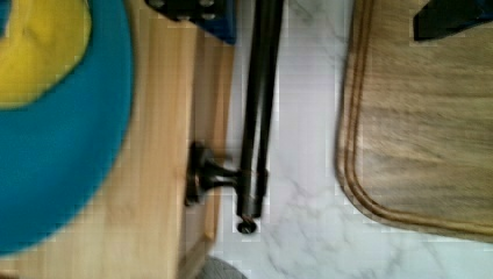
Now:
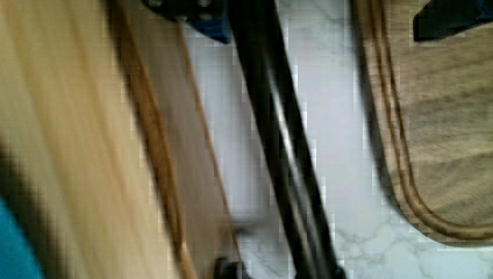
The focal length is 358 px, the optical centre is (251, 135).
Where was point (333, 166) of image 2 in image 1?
[304, 135]
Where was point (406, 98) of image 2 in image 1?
[366, 101]
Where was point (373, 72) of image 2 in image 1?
[349, 76]
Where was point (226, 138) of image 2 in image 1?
[239, 91]
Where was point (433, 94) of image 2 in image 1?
[385, 105]
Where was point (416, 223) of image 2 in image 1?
[347, 191]
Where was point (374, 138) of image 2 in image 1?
[339, 125]
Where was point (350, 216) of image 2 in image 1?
[304, 175]
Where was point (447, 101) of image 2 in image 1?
[393, 112]
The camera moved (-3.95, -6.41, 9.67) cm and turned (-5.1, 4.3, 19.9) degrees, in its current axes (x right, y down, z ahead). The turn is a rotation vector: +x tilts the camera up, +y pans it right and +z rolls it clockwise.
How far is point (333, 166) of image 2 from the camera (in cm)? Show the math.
Match in image 1: (304, 135)
Lens distortion: small
Without the rotation = (304, 135) rotated by (5.1, -4.3, -19.9) degrees = (269, 90)
Disparity in y = 90 - 166 = -76 px
Pixels from centre = 90 - 135 = -45 px
Depth = (focal length × move down - pixels from centre × move ahead) / disparity = (358 × (-6.41) - (-45) × 9.67) / (-76) = (-2294.78 - (-435.15)) / (-76) = -1859.63 / (-76) = 24.5 cm
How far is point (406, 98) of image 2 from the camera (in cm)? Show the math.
Match in image 1: (366, 101)
Lens distortion: small
Without the rotation = (366, 101) rotated by (5.1, -4.3, -19.9) degrees = (315, 37)
Disparity in x = 315 - 406 = -91 px
Pixels from centre = 315 - 251 = 64 px
Depth = (focal length × move right - pixels from centre × move ahead) / disparity = (358 × (-3.95) - 64 × 9.67) / (-91) = (-1414.1 - 618.88) / (-91) = -2032.98 / (-91) = 22.3 cm
